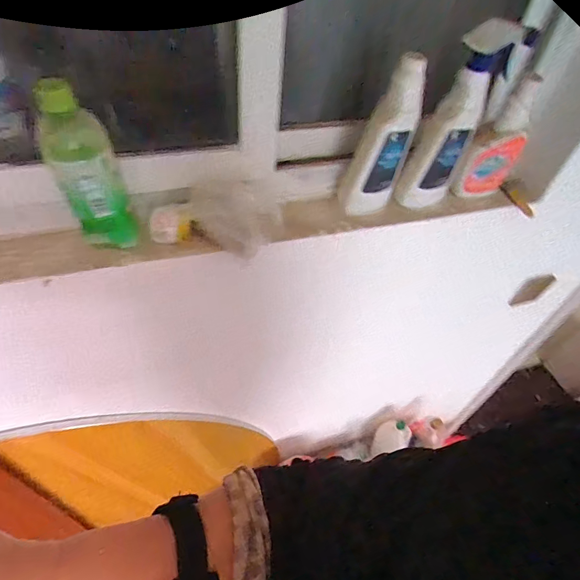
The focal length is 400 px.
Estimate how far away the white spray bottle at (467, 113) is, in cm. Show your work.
Opposite edges: (502, 18), (408, 208)
Actual size ≈ 30.8 cm
Apparent size = √((502 − 408)² + (208 − 18)²) = 212 px
Depth = focal length × actual size / apparent size = 400 × 30.8 / 212 = 58.1 cm
